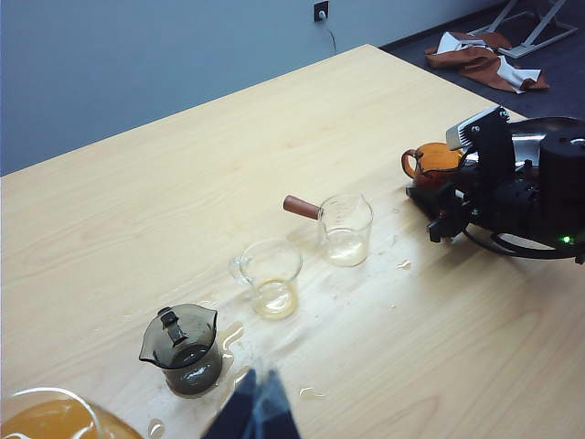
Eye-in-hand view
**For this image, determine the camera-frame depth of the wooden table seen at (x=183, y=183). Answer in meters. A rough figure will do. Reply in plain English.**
The camera is 0.58 m from the wooden table seen at (x=183, y=183).

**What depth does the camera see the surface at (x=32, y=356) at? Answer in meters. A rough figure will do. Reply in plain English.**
The surface at (x=32, y=356) sits about 0.40 m away.

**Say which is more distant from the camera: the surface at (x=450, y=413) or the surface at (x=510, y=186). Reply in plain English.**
My answer is the surface at (x=510, y=186).

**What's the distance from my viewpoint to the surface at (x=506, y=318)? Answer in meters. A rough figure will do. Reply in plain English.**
0.42 m, roughly.

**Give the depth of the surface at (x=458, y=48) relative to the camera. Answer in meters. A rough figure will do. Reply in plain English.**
Estimated at 2.50 m.

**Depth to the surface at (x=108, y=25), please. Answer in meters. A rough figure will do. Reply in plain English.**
1.60 m from the camera.

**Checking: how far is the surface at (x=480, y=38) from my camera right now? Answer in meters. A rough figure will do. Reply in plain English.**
It's roughly 2.56 m from the lens.

